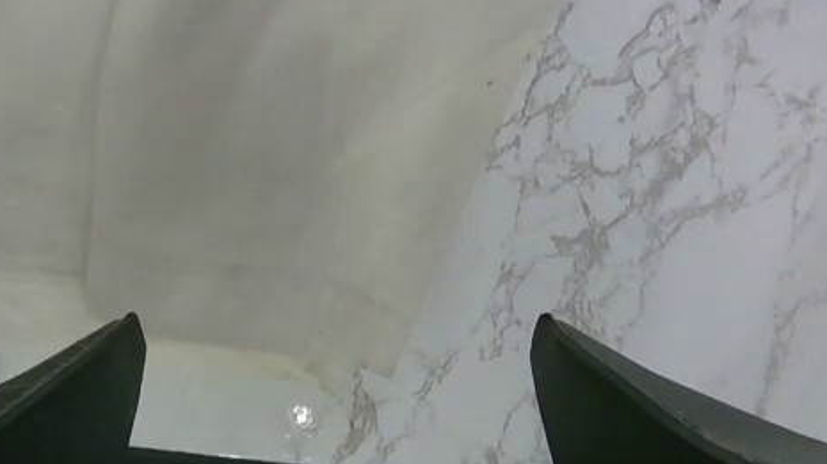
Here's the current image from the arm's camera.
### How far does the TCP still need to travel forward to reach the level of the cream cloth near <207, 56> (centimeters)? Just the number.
9.4

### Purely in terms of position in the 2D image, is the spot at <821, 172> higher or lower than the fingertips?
higher

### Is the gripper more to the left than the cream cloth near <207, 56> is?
no

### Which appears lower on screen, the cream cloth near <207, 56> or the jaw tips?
the jaw tips

